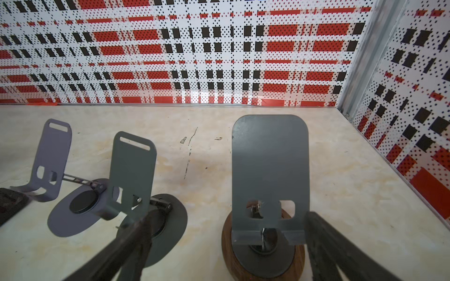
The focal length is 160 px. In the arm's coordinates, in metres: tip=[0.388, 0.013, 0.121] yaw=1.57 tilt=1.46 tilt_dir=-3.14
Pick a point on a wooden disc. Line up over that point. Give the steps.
Wooden disc: at (296, 264)
Going straight down, the gripper lands: below the image
Gap right in the image ≈ 0.068 m
Gap up in the image ≈ 0.016 m
Image right, in the arm's axes = (cos(yaw), sin(yaw)) = (cos(1.57), sin(1.57)) = (0.001, 1.000)
Image up, in the arm's axes = (-sin(yaw), cos(yaw)) = (-1.000, 0.001)
Move = gap right · image right + gap up · image up = 0.068 · (0.001, 1.000) + 0.016 · (-1.000, 0.001) = (-0.016, 0.068) m
Target = tip + move = (0.388, 0.013) + (-0.016, 0.068) = (0.372, 0.081) m
Distance to move = √((-0.016)² + 0.068²) = 0.070 m
Already lined up (within 0.02 m)? 0.070 ≥ 0.02, so no
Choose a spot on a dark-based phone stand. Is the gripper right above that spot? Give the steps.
Dark-based phone stand: at (266, 172)
Going straight down, the gripper lands: below the image
Gap right in the image ≈ 0.034 m
Gap up in the image ≈ 0.046 m
Image right, in the arm's axes = (cos(yaw), sin(yaw)) = (cos(1.57), sin(1.57)) = (0.001, 1.000)
Image up, in the arm's axes = (-sin(yaw), cos(yaw)) = (-1.000, 0.001)
Move = gap right · image right + gap up · image up = 0.034 · (0.001, 1.000) + 0.046 · (-1.000, 0.001) = (-0.046, 0.034) m
Target = tip + move = (0.388, 0.013) + (-0.046, 0.034) = (0.342, 0.047) m
Distance to move = √((-0.046)² + 0.034²) = 0.057 m
Lined up (within 0.02 m)? 0.057 ≥ 0.02, so no
